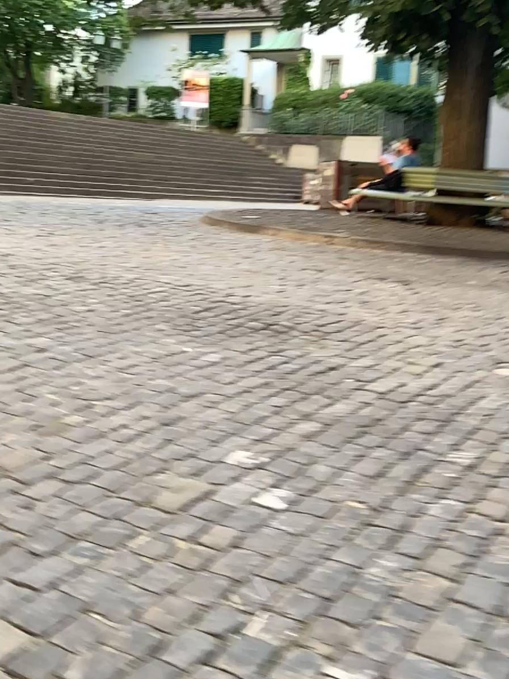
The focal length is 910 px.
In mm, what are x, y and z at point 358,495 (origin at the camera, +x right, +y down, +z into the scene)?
(359, 536, 3114)

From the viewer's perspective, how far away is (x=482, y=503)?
310 centimetres

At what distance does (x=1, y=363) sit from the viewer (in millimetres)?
4277

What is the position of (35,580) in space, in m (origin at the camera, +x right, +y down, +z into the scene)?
(-0.57, 0.63, 2.39)

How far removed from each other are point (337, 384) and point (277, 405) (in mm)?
488

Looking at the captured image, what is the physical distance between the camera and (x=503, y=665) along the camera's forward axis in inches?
85.6

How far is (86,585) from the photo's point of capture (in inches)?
94.3

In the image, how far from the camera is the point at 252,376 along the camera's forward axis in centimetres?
438

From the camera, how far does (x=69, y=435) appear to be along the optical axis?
11.3 feet

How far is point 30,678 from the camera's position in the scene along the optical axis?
2.00m

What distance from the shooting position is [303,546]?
2.71 metres

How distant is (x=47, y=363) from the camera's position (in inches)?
170

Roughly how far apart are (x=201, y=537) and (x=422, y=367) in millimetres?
2328

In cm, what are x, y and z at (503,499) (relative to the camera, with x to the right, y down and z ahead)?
(87, 56, 315)
